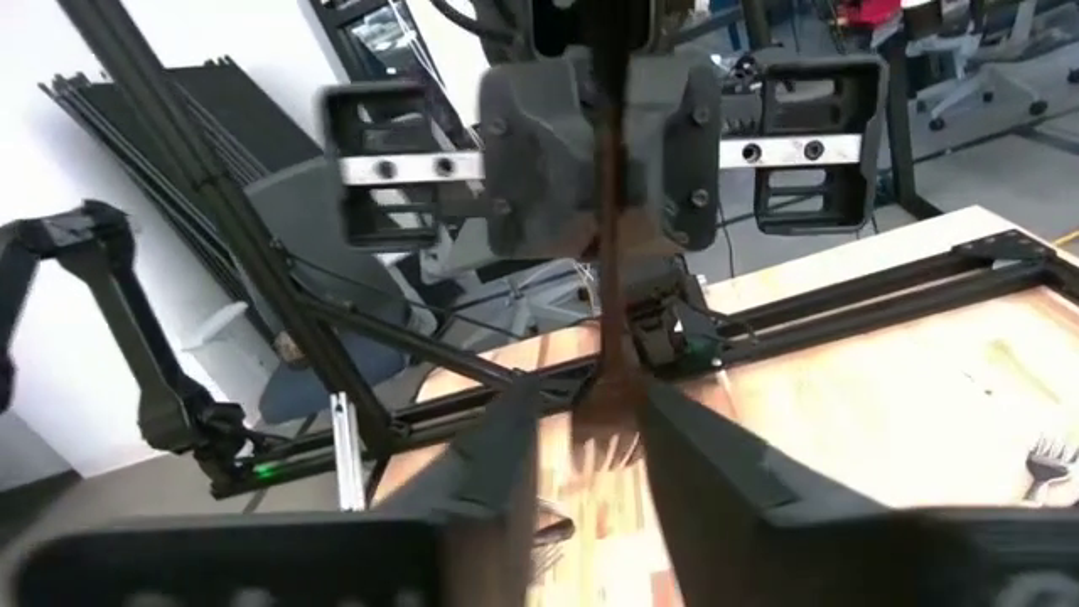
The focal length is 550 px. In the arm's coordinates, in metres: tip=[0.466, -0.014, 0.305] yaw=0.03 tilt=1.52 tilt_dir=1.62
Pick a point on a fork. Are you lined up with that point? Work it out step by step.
Fork: at (1051, 457)
Spot straight below the gripper: below the image
Error right in the image ≈ 0.248 m
Error up in the image ≈ 0.205 m
Image right, in the arm's axes = (cos(yaw), sin(yaw)) = (cos(0.03), sin(0.03)) = (1.000, 0.030)
Image up, in the arm's axes = (-sin(yaw), cos(yaw)) = (-0.030, 1.000)
Move = error right × image right + error up × image up = 0.248 × (1.000, 0.030) + 0.205 × (-0.030, 1.000) = (0.242, 0.212) m
New position = tip + move = (0.466, -0.014) + (0.242, 0.212) = (0.708, 0.198) m
Length of the move = √(0.242² + 0.212²) = 0.322 m
Lined up (within 0.02 m)? 0.322 ≥ 0.02, so no
